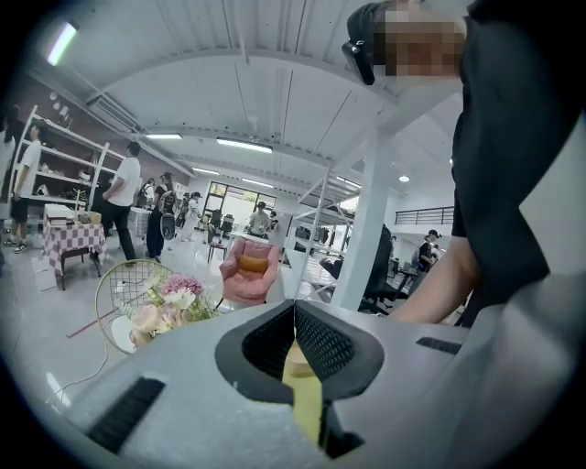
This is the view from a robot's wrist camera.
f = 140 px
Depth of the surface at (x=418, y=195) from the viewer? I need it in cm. around 606.9 cm
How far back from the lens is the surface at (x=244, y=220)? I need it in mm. around 4915 mm
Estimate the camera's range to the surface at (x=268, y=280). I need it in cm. around 148.3 cm
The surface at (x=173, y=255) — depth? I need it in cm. around 247.2 cm
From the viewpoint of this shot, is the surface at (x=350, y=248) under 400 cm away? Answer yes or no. yes
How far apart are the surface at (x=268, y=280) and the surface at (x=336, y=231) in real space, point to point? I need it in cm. around 486.9 cm
